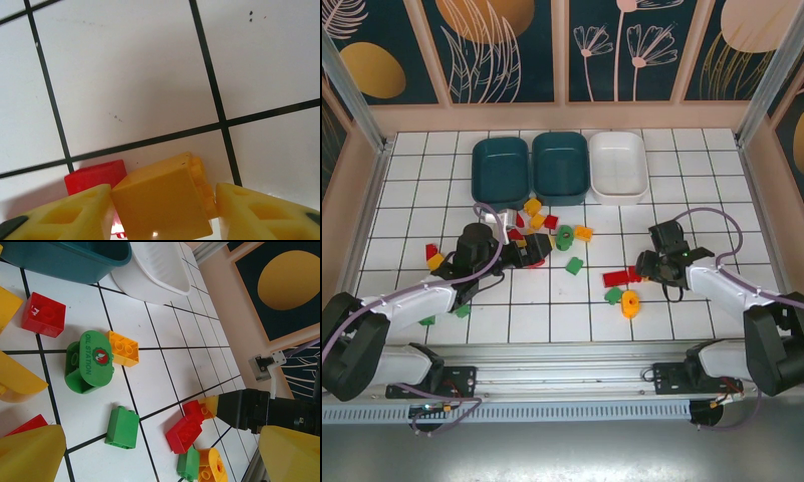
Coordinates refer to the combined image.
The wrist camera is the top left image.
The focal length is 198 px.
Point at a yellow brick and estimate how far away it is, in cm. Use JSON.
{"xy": [165, 200], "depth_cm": 8.5}
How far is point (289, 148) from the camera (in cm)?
10.4
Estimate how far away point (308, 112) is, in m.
0.101
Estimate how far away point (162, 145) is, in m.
0.117
